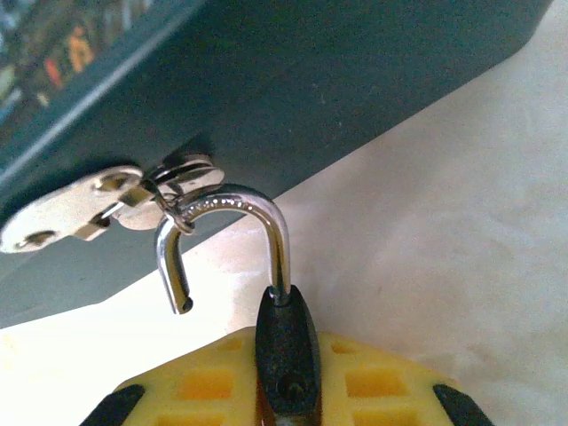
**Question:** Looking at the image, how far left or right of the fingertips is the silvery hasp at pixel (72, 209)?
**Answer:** left 1.3 in

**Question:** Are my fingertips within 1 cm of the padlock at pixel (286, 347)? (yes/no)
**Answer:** no

